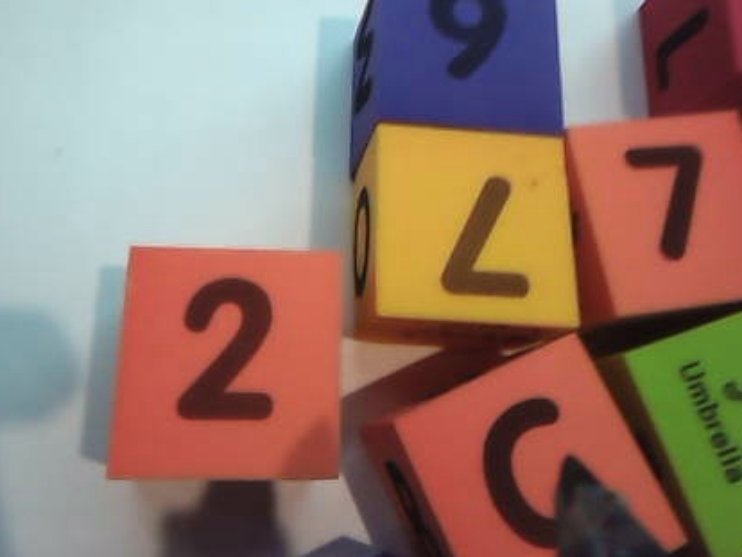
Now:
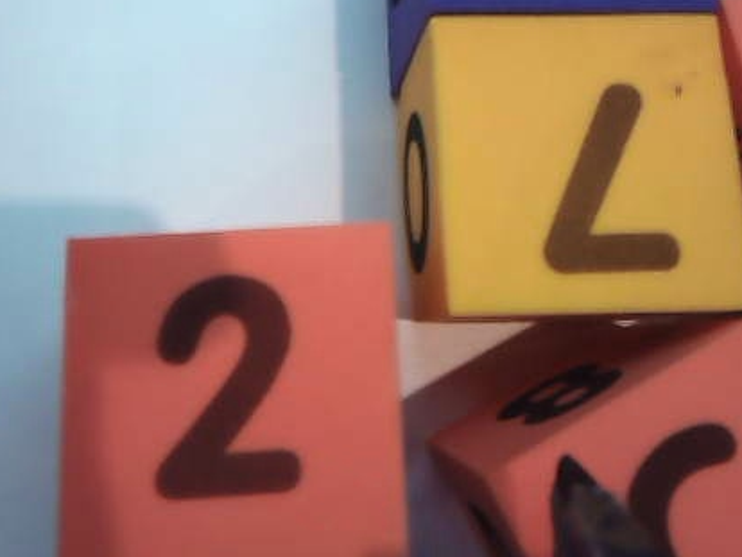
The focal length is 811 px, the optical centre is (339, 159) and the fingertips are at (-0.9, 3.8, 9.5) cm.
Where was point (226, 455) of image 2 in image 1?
[224, 394]
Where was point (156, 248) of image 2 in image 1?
[188, 256]
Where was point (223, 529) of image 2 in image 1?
[219, 441]
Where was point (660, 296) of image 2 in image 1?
[514, 314]
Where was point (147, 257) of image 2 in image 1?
[182, 261]
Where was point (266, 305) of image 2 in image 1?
[257, 299]
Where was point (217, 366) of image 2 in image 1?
[222, 335]
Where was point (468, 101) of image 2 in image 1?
[398, 179]
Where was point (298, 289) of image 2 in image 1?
[279, 290]
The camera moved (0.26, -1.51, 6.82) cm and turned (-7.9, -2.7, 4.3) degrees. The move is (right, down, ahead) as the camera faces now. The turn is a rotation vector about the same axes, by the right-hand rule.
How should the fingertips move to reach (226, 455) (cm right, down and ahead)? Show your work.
In image 1: (224, 394)
Lens distortion: small
With the camera's turn undone = (224, 394) rotated by (7.9, 2.7, -4.3) degrees = (279, 282)
Disparity in y = 282 - 455 = -173 px
Pixels from centre = 282 - 159 = 123 px
Depth = (focal length * move down - pixels from centre * move ahead) / disparity = (811 * (-1.51) - 123 * 6.82) / (-173) = (-1224.61 - 838.86) / (-173) = -2063.47 / (-173) = 11.9 cm
Right of the camera = (x - centre x) * depth / focal length = (226 - 339) * 11.9 / 811 = -1.7 cm
Down from the camera = (y - centre y) * depth / focal length = (455 - 159) * 11.9 / 811 = 4.3 cm
Offset = (right, down, depth) - fingertips = (-1.7, 4.3, 11.9) - (-0.9, 3.8, 9.5) = (-0.8, 0.5, 2.4) cm
Between the fingers? no
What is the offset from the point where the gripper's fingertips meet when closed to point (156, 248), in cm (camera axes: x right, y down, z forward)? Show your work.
In image 1: (188, 256)
Lens distortion: small
With the camera's turn undone = (188, 256) rotated by (7.9, 2.7, -4.3) degrees = (232, 153)
Disparity in y = 153 - 248 = -95 px
Pixels from centre = 153 - 159 = -6 px
Depth = (focal length * move down - pixels from centre * move ahead) / disparity = (811 * (-1.51) - (-6) * 6.82) / (-95) = (-1224.61 - (-40.92)) / (-95) = -1183.69 / (-95) = 12.5 cm
Right of the camera = (x - centre x) * depth / focal length = (156 - 339) * 12.5 / 811 = -2.8 cm
Down from the camera = (y - centre y) * depth / focal length = (248 - 159) * 12.5 / 811 = 1.4 cm
Offset = (right, down, depth) - fingertips = (-2.8, 1.4, 12.5) - (-0.9, 3.8, 9.5) = (-1.9, -2.4, 3.0) cm
Between the fingers? no
